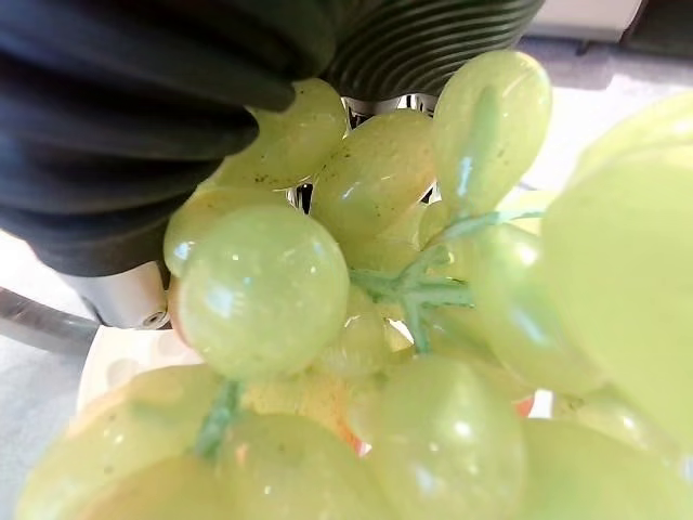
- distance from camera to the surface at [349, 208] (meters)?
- 0.087 m
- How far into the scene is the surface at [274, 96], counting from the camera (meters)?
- 0.057 m
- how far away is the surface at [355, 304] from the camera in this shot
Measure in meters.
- 0.082 m
